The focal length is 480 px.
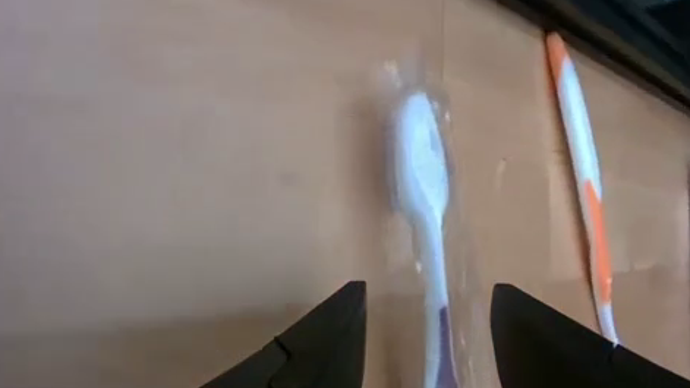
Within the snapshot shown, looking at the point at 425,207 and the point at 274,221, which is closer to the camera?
the point at 274,221

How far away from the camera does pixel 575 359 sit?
6.5 cm

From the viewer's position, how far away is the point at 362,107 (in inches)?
4.81

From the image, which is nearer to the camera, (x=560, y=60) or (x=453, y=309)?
(x=453, y=309)

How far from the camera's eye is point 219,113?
9.9 cm

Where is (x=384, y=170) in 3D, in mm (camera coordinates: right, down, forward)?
(11, -6, 126)

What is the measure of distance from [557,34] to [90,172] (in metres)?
0.17

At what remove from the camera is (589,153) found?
7.33 inches

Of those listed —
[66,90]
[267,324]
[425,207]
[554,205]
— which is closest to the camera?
[66,90]

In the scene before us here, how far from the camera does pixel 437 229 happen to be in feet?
0.43

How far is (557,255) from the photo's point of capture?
182 mm

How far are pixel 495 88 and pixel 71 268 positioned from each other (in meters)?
0.13

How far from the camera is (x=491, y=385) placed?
0.15 metres

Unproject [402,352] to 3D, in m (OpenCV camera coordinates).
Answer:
(0.016, 0.043, 0.127)

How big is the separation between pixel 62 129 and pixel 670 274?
1.017ft

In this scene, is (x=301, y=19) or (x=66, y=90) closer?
(x=66, y=90)

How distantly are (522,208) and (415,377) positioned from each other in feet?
0.24

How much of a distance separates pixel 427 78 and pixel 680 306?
256 millimetres

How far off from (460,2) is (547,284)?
0.354 ft

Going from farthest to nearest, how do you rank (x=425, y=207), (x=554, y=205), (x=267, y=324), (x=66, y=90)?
(x=554, y=205), (x=425, y=207), (x=267, y=324), (x=66, y=90)

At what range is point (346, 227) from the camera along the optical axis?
4.63 inches

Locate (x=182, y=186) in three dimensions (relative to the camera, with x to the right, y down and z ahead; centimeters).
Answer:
(-3.1, -0.1, 9.4)

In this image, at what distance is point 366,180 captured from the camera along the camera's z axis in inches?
4.81
